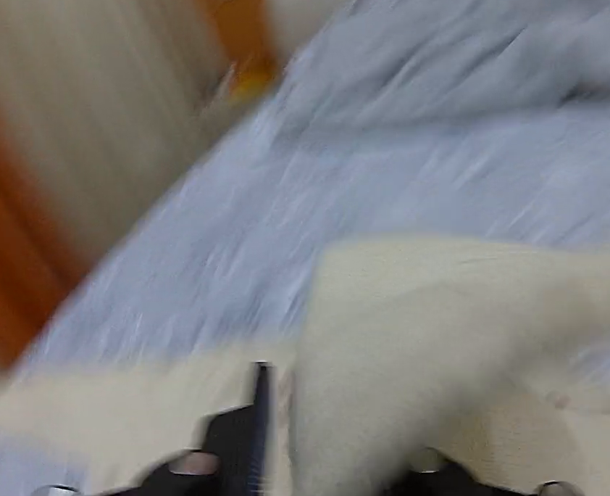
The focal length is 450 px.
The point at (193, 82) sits 5.9 ft from the camera.
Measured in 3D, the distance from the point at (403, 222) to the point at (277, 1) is 4.4 ft.
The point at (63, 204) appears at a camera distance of 4.2 ft.
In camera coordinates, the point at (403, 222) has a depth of 1.9 ft.
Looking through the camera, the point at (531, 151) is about 2.1 ft away.
